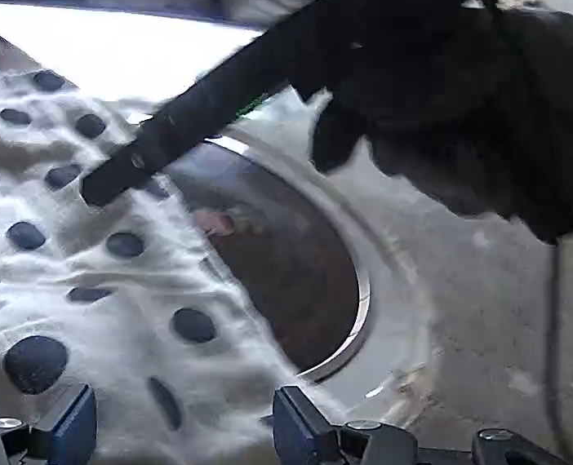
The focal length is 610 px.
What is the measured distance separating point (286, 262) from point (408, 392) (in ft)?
0.339

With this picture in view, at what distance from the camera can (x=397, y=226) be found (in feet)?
1.423

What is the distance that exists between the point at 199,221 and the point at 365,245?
11.2 cm

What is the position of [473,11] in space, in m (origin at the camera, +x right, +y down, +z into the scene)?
(0.079, -0.090, 0.231)

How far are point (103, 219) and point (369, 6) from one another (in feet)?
0.518

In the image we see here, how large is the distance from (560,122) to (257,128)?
280 millimetres

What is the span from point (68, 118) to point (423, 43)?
22.1 centimetres

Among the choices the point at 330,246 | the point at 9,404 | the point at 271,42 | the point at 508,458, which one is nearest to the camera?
the point at 508,458

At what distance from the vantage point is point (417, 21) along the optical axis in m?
0.226

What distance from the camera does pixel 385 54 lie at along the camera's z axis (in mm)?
233

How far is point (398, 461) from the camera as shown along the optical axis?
0.090 m

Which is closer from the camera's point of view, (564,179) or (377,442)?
(377,442)

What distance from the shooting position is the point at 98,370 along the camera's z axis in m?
0.173

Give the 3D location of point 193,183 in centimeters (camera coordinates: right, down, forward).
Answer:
(-5.8, -3.1, 37.8)

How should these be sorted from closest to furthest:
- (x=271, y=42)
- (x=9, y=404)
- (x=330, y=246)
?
(x=9, y=404) → (x=271, y=42) → (x=330, y=246)

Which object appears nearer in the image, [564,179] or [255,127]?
[564,179]

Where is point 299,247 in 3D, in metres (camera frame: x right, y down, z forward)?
(0.008, 0.009, 0.362)

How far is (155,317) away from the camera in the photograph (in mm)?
228

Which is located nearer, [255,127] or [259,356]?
[259,356]

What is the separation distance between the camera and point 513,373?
1.110 ft

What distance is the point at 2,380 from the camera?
0.516 feet

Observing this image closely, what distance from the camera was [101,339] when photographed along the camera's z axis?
0.188 meters
